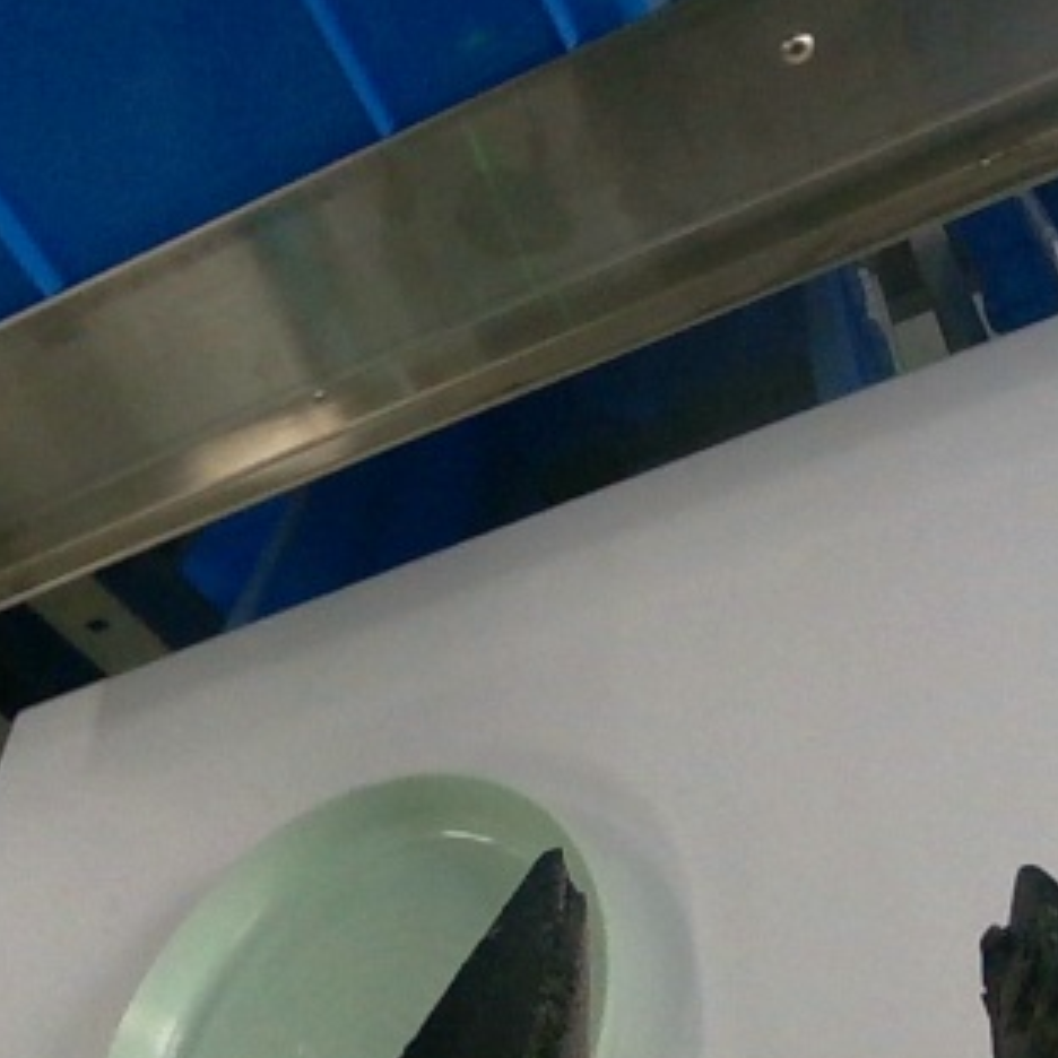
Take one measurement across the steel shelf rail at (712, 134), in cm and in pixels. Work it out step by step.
Physical size ≈ 9.7 cm
Opposite edges: (663, 14), (775, 287)
Size in pixels = √((775 − 663)² + (287 − 14)²) = 295 px
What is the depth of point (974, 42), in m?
0.41
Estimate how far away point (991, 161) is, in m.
0.44
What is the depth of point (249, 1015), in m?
0.44
